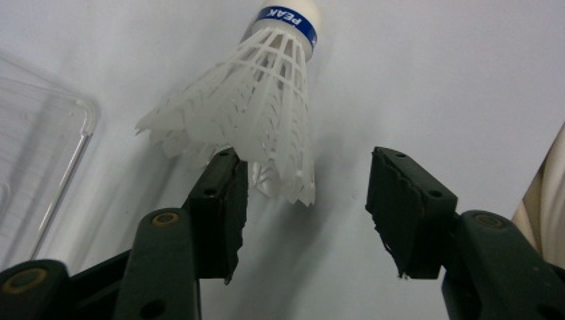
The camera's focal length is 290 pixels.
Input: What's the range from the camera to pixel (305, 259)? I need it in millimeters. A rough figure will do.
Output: 137
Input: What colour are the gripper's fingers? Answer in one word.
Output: Black
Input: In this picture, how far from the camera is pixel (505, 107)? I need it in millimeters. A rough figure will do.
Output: 135
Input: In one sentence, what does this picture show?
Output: A black two-fingered gripper is open over a pale surface near a white shuttlecock, with part of a clear plastic container at the left edge.
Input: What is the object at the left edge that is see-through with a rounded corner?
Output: A clear plastic container or lid
